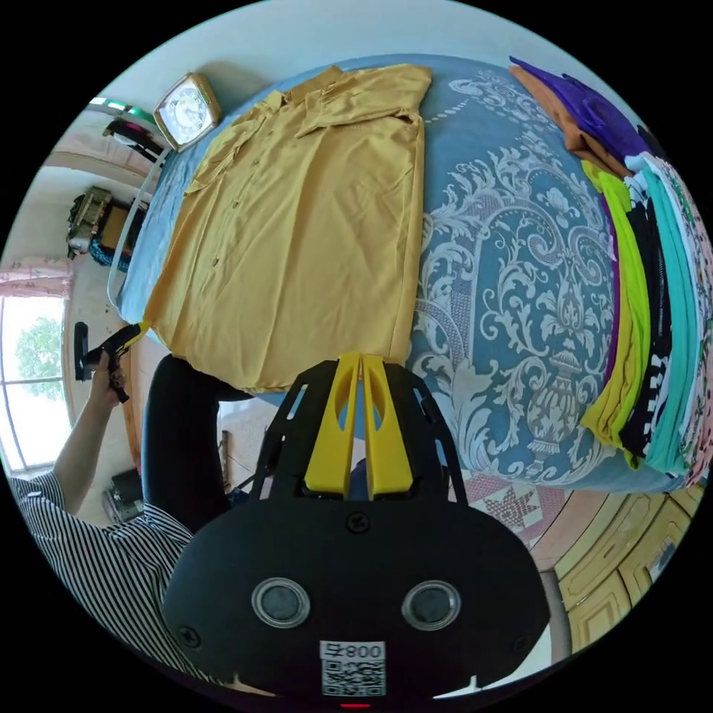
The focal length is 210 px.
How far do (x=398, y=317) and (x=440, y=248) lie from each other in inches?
3.56

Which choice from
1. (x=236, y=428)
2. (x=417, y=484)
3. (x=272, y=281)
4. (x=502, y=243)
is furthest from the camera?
(x=236, y=428)

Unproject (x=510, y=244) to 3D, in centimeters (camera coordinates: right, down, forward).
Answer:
(16.2, -12.7, 16.7)

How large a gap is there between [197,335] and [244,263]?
153mm

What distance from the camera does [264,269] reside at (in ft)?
0.838

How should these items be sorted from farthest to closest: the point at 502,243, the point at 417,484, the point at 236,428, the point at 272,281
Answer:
the point at 236,428, the point at 272,281, the point at 502,243, the point at 417,484

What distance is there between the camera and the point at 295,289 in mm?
241

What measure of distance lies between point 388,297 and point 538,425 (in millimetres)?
208

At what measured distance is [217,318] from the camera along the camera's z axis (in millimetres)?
284

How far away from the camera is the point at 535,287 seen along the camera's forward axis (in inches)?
6.36

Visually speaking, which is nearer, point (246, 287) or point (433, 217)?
point (433, 217)

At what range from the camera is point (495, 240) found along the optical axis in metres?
0.172

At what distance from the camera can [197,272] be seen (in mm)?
311

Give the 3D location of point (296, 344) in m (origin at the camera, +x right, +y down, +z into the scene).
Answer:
(-0.074, -0.023, 0.241)

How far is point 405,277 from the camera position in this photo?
0.198 m

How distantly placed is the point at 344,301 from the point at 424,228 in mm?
122

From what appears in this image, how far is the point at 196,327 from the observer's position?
0.303 metres

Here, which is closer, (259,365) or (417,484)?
(417,484)

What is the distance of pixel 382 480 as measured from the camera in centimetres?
6.1

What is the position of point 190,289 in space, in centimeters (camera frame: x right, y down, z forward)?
(-33.1, -14.6, 31.6)

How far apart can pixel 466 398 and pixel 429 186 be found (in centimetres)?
24.6

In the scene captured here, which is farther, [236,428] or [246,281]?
[236,428]

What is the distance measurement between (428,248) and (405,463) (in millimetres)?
212
